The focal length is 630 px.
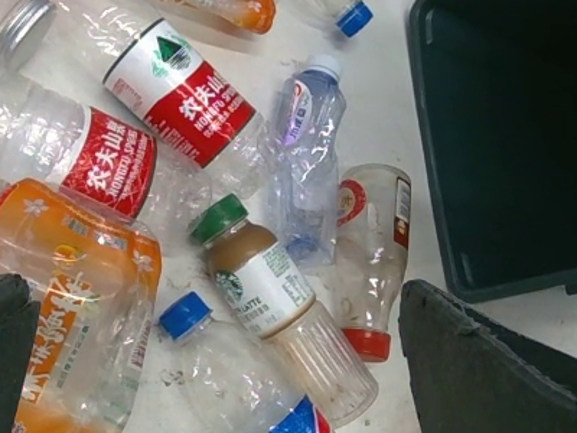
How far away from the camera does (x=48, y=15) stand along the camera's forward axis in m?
0.376

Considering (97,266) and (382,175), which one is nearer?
(97,266)

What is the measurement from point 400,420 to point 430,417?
0.388 meters

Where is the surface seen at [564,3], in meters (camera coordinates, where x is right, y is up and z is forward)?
(0.268, 0.208, 0.632)

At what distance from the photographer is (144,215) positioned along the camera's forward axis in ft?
1.276

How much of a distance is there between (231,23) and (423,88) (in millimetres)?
203

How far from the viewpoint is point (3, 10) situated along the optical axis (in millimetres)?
356

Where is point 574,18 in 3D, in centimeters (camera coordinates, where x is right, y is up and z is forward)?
(28.5, 19.8, 64.8)

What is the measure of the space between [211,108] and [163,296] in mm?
130

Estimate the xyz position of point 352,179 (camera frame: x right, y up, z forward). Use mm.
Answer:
(48, 28, 488)

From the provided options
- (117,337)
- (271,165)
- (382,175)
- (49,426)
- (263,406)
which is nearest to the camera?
(49,426)

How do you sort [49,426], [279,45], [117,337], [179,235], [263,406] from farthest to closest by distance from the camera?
[279,45]
[179,235]
[263,406]
[117,337]
[49,426]

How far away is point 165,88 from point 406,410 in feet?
1.010

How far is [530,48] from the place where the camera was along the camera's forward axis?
694mm

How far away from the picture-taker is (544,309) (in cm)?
63.1

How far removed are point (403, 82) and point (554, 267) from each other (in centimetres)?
23.1

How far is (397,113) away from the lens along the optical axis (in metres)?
0.606

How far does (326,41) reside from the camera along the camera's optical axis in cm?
58.4

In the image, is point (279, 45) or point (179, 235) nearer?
point (179, 235)

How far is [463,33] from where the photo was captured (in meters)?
0.662

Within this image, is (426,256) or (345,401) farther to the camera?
(426,256)

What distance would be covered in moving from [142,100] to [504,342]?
0.348 meters

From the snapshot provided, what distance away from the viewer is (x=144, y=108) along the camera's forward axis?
16.25 inches
